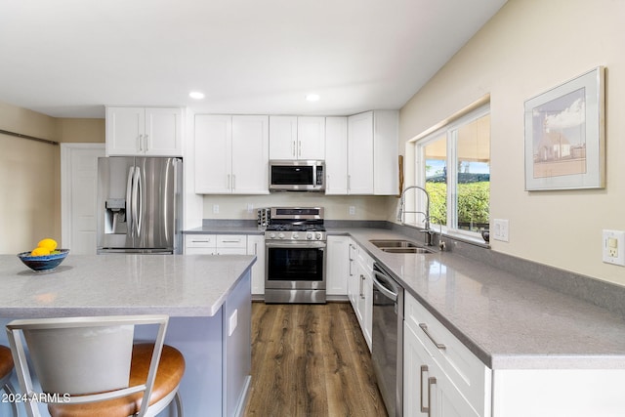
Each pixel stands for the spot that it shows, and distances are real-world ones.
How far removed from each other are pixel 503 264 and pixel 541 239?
0.30 meters

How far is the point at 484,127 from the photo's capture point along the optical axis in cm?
210

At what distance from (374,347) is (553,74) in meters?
1.81

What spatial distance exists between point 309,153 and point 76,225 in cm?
329

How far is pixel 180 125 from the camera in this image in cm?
359

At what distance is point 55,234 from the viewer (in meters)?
4.15

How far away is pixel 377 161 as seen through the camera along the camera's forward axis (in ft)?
12.1

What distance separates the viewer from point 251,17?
5.95ft

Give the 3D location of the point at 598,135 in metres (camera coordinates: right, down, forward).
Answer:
(1.01, -0.26, 1.08)

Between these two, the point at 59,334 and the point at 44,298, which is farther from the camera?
the point at 44,298

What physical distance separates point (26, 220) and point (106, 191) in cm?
130

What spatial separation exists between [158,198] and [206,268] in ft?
7.08

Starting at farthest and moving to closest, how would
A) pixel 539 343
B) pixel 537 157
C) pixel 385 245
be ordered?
pixel 385 245, pixel 537 157, pixel 539 343

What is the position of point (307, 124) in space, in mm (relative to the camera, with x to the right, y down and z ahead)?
(-68, -1064, 3885)

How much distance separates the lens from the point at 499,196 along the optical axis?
1700 mm

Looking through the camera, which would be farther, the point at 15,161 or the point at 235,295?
the point at 15,161

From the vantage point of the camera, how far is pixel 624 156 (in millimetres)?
1011

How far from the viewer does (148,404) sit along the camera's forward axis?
1.00m

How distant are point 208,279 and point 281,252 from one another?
2.21 m

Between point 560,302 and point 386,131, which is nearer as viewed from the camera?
point 560,302

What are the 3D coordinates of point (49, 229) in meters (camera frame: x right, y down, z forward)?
(-3.50, 0.29, 4.08)

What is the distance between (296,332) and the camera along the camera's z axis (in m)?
2.87

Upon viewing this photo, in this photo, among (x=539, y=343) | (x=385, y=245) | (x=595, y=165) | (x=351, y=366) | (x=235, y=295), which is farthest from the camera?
(x=385, y=245)
